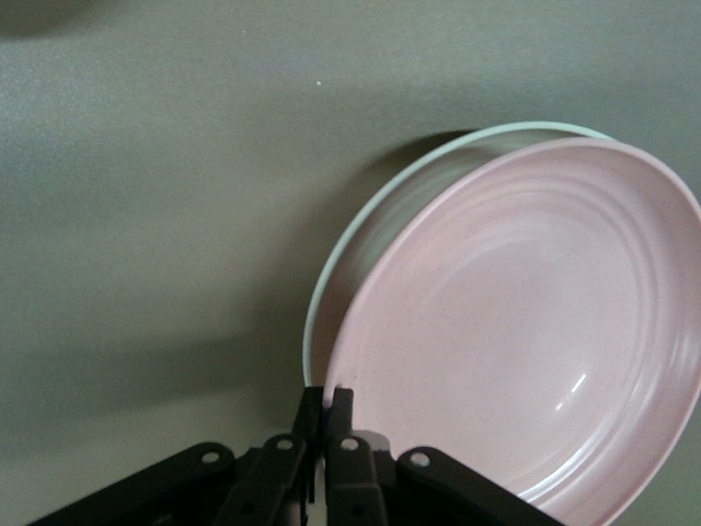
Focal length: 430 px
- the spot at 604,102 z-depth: 0.195 meters
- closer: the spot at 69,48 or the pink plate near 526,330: the spot at 69,48
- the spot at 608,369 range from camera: 0.200 meters
